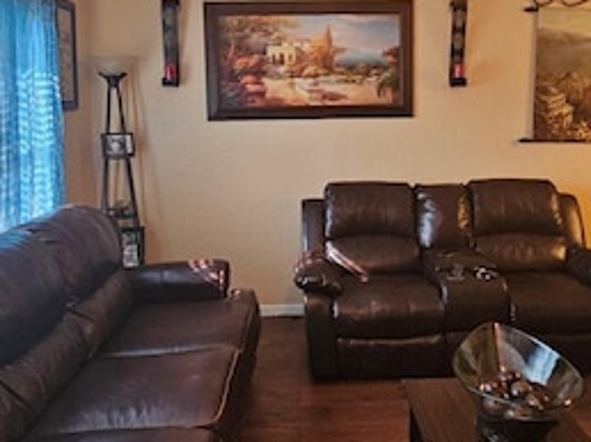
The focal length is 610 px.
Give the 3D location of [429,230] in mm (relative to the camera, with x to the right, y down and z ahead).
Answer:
(869, 46, 3858)

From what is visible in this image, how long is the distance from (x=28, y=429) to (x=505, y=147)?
11.1 feet

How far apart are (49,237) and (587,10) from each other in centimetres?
364

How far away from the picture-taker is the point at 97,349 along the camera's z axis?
2644 mm

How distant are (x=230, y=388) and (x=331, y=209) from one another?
5.91ft

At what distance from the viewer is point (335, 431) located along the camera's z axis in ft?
9.15

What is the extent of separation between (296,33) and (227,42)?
463 mm

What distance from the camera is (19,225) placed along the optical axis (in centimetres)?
282

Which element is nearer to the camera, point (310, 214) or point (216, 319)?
point (216, 319)

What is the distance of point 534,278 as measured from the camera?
3.57 m

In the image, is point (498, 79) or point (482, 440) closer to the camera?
point (482, 440)

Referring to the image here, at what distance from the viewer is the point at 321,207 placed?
394 centimetres

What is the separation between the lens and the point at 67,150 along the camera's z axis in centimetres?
383

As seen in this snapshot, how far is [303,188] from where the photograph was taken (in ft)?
14.0

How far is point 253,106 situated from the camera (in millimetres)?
4106

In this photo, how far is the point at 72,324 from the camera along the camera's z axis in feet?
8.35

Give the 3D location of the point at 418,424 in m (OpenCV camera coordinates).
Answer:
(0.40, 0.65, 1.99)

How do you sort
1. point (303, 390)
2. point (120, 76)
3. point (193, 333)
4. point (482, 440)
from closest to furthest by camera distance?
point (482, 440) → point (193, 333) → point (303, 390) → point (120, 76)

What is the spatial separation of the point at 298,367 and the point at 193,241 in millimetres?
1299

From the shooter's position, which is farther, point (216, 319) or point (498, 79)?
point (498, 79)

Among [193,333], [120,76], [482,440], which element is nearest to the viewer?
[482,440]

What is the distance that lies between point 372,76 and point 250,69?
2.70ft

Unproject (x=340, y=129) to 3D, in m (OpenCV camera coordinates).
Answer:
(0.32, -0.64, 4.15)
